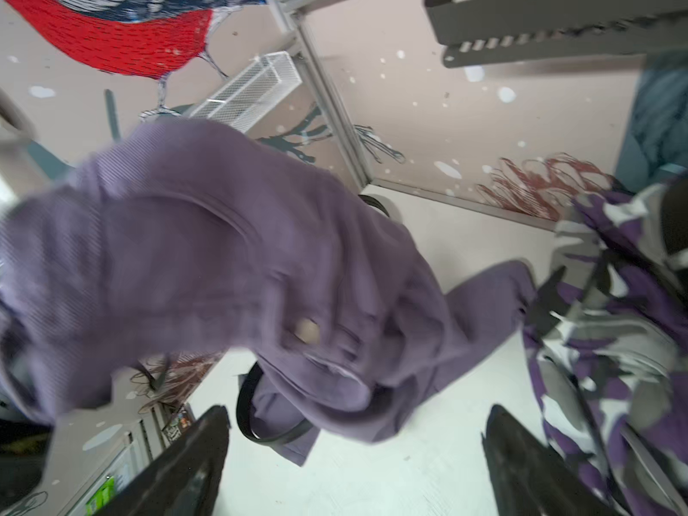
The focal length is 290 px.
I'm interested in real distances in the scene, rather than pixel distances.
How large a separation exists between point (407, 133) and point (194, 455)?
2.156 feet

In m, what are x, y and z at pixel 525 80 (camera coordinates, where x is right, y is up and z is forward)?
(0.263, 0.239, 0.403)

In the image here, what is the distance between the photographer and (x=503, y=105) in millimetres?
449

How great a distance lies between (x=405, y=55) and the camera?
50.4 cm

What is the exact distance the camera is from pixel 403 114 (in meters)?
0.601

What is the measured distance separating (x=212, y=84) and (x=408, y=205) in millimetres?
463

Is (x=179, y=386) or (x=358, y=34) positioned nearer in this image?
(x=358, y=34)

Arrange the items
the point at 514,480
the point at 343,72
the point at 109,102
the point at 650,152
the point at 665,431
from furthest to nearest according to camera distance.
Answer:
the point at 343,72 > the point at 109,102 > the point at 650,152 > the point at 665,431 > the point at 514,480

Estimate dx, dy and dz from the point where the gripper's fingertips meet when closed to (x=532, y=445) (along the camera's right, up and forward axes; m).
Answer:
(0.044, 0.005, -0.023)

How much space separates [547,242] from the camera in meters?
0.484

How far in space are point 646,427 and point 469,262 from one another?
0.304 meters

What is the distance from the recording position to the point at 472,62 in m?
0.284

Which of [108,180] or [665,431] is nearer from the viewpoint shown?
[108,180]

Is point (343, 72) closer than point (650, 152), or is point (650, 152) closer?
point (650, 152)

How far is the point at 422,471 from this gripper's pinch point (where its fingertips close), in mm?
374

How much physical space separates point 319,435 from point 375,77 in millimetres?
626

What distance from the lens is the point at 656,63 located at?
0.304m

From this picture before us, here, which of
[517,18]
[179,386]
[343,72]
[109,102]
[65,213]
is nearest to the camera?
[65,213]

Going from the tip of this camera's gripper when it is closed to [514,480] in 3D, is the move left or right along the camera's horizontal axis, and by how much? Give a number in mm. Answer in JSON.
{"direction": "right", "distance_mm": 42}

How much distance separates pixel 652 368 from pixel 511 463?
305 millimetres

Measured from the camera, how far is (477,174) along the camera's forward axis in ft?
1.897

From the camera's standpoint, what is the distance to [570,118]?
398 millimetres

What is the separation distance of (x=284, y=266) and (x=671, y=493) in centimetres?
38.1

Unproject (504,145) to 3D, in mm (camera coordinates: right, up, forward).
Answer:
(284, 184, 496)

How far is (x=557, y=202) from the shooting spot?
1.635 feet

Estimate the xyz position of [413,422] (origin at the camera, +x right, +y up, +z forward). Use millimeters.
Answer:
(102, -225, 421)

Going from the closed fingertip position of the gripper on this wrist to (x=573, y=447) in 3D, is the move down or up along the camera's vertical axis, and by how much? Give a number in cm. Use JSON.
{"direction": "down", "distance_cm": 13.3}
